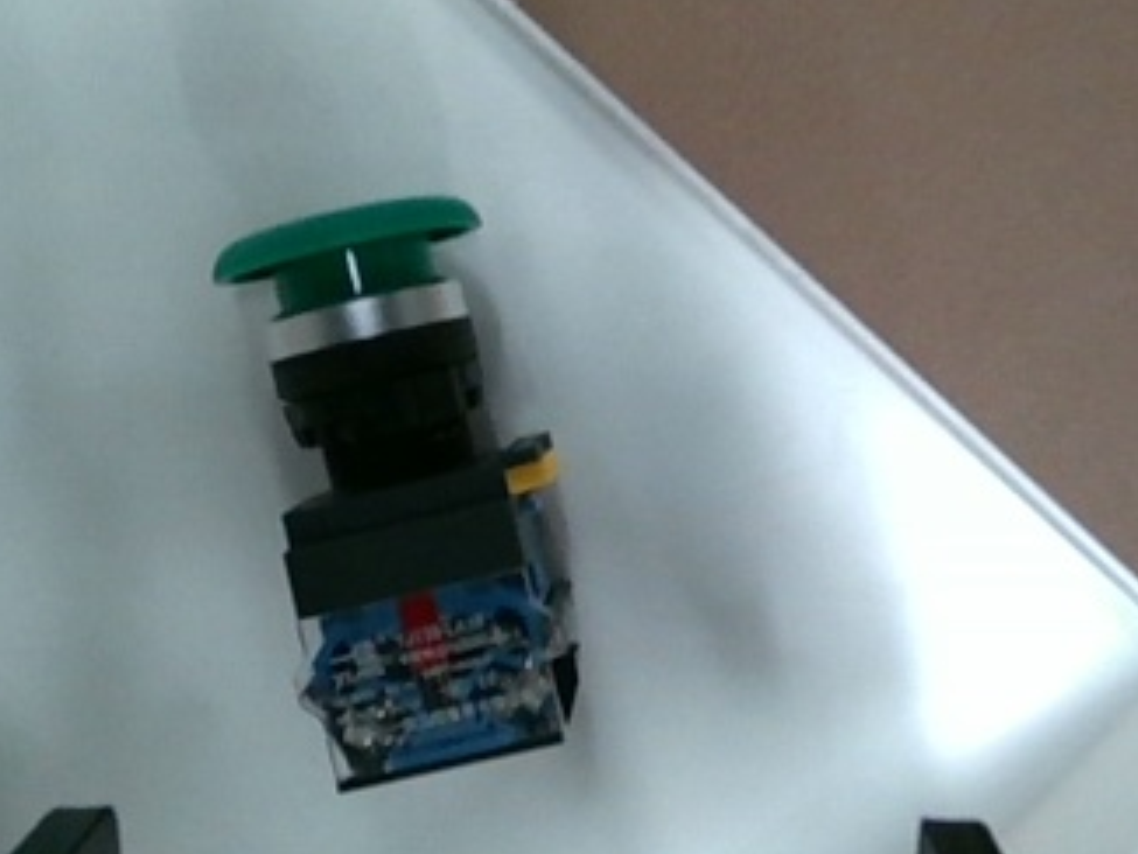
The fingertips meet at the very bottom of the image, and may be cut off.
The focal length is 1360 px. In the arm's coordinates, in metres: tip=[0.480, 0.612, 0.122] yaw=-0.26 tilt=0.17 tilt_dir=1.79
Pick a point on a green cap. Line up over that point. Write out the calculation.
Green cap: pixel (337, 257)
Going straight down, the gripper lands at: (576, 743)
Error right in the image ≈ -0.028 m
Error up in the image ≈ 0.075 m
Image right, in the arm's axes = (cos(yaw), sin(yaw)) = (cos(-0.26), sin(-0.26)) = (0.966, -0.257)
Image up, in the arm's axes = (-sin(yaw), cos(yaw)) = (0.257, 0.966)
Move = error right × image right + error up × image up = -0.028 × (0.966, -0.257) + 0.075 × (0.257, 0.966) = (-0.008, 0.080) m
Target = tip + move = (0.480, 0.612) + (-0.008, 0.080) = (0.472, 0.692) m
Length of the move = √((-0.008)² + 0.080²) = 0.080 m
Already lined up (within 0.02 m)? 0.080 ≥ 0.02, so no
